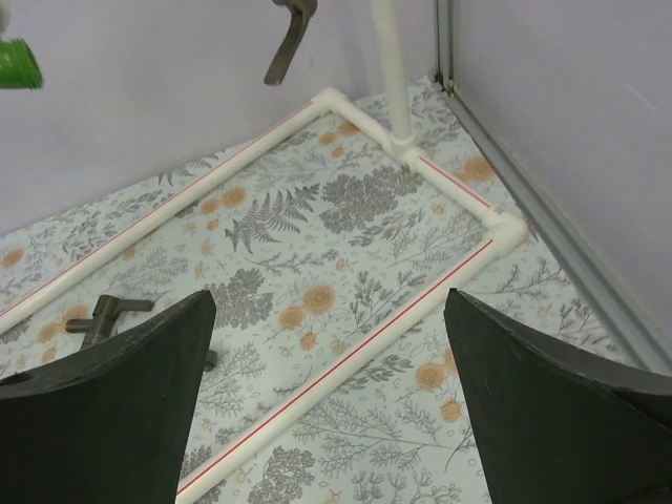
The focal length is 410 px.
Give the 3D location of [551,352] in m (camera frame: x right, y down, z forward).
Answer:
(0.048, 0.022, 0.090)

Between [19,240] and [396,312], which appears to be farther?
[19,240]

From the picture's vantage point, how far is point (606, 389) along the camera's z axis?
0.213ft

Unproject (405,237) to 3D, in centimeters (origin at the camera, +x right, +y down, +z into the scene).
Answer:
(9.0, -2.0, 52.1)

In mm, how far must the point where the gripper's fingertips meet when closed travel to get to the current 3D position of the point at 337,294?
354

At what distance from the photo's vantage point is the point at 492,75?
1.879 feet

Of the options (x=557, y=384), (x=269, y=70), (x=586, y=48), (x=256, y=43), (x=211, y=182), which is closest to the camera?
(x=557, y=384)

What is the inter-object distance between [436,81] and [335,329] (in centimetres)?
47.4

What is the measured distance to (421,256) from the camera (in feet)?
1.65

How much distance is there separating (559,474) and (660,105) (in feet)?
1.22

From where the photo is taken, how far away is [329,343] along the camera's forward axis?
470 millimetres

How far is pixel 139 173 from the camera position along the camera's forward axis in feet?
2.33

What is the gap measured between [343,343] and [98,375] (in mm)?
400

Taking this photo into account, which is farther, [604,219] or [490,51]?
[490,51]

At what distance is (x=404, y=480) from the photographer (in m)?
0.38

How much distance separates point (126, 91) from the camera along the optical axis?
0.60 metres

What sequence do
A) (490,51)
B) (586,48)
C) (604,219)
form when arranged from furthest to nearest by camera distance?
(490,51) > (604,219) > (586,48)

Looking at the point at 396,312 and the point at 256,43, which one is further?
the point at 256,43

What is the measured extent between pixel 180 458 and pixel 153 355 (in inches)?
1.56

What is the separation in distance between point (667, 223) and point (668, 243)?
0.02m

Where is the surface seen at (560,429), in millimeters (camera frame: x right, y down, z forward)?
(43, 34, 77)

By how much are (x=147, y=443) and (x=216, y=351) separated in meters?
0.42

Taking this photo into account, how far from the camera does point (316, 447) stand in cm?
41.4

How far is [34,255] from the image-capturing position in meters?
0.68

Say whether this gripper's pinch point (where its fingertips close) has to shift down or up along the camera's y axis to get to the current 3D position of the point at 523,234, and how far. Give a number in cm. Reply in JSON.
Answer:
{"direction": "up", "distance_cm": 3.9}

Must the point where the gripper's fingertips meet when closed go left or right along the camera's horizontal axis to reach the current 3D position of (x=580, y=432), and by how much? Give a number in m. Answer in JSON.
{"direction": "right", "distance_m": 0.045}

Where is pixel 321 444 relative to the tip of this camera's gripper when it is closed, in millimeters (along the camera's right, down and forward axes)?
(-10, 176, 265)
